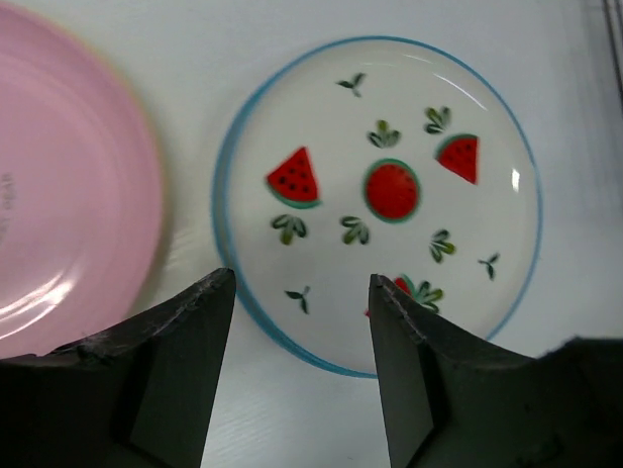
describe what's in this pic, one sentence Open black gripper fingers are over a white plate with a blue rim and a watermelon pattern, with a pink plate to its left on a pale surface.
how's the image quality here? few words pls Slightly blurry and dim
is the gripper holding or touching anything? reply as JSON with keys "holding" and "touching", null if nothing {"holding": null, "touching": null}
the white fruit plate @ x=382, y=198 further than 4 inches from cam yes
